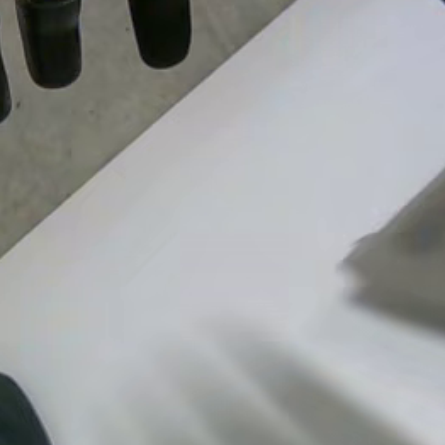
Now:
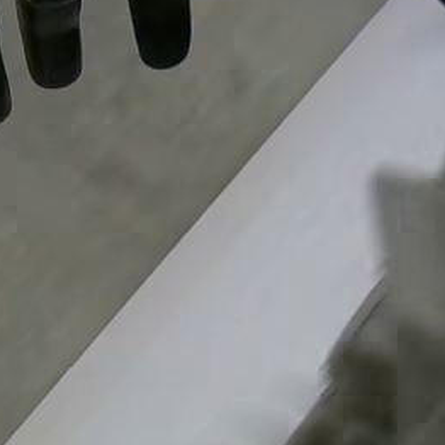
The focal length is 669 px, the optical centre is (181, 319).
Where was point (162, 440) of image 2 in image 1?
[269, 191]
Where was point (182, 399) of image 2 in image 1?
[290, 158]
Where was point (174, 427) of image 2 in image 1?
[283, 179]
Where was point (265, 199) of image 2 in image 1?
out of view
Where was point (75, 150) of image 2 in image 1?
out of view
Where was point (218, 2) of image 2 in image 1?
out of view
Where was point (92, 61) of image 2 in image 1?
out of view
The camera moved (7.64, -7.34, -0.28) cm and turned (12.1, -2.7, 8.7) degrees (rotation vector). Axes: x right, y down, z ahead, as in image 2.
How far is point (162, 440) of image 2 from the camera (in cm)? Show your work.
Match in image 1: (269, 191)
Lens distortion: small
Corrected for the turn = (269, 191) rotated by (-12.1, 2.7, -8.7) degrees = (290, 319)
Disparity in x = 290 − 162 = 128 px
Pixels from centre = 290 − 181 = 109 px
Depth = (focal length × move right − pixels from centre × move ahead) / disparity = (669 × 7.64 − 109 × (-0.28)) / 128 = (5111.16 − (-30.52)) / 128 = 5141.68 / 128 = 40.2 cm
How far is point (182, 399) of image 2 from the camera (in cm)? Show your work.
Match in image 1: (290, 158)
Lens distortion: small
Corrected for the turn = (290, 158) rotated by (-12.1, 2.7, -8.7) degrees = (304, 285)
Disparity in x = 304 − 182 = 122 px
Pixels from centre = 304 − 181 = 123 px
Depth = (focal length × move right − pixels from centre × move ahead) / disparity = (669 × 7.64 − 123 × (-0.28)) / 122 = (5111.16 − (-34.44)) / 122 = 5145.6 / 122 = 42.2 cm
